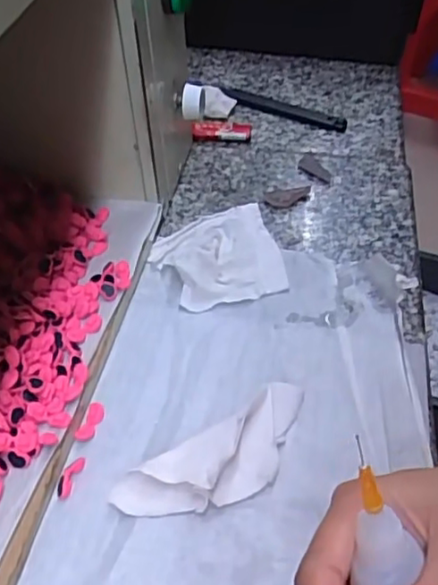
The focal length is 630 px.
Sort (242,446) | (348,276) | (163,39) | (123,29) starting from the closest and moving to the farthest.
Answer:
(242,446) → (123,29) → (348,276) → (163,39)

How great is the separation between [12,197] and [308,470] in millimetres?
274

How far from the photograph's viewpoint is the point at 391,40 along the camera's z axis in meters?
0.834

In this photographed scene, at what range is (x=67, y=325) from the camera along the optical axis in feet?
1.283

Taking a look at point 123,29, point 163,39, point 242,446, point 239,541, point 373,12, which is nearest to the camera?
point 239,541

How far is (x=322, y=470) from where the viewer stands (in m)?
0.342

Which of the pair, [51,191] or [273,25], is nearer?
[51,191]

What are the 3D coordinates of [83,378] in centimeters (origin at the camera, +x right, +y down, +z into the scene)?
(-7.7, 4.9, 36.3)

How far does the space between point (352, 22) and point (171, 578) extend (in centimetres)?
65.9

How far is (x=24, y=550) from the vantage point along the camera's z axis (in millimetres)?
305

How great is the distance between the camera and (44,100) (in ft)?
1.416

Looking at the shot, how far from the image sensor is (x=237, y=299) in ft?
1.409

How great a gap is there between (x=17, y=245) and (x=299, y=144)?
27.5 centimetres

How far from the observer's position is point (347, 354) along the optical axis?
39.1 cm

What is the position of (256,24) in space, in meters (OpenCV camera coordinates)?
(0.040, -0.281, 0.667)

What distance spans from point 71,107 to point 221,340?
0.620ft

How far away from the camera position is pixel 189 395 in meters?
0.376

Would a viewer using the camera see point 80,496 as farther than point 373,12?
No

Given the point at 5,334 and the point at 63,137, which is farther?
the point at 63,137

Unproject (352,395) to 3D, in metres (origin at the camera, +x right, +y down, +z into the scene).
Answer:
(0.079, 0.061, 0.372)

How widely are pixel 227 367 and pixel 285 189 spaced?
190 mm

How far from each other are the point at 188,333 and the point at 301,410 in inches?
3.61

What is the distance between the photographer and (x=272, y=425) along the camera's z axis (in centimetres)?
35.8
